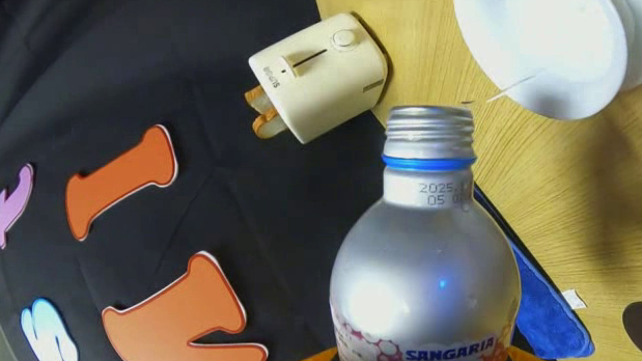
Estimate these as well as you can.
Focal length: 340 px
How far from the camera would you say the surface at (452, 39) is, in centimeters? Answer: 25.3 centimeters
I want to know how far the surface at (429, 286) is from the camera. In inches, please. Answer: 3.1 inches
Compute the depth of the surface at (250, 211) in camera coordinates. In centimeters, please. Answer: 56.6 centimeters
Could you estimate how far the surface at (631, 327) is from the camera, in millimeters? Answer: 174 millimeters
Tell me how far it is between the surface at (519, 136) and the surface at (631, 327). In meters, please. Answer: 0.238 meters
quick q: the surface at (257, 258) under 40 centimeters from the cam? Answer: No
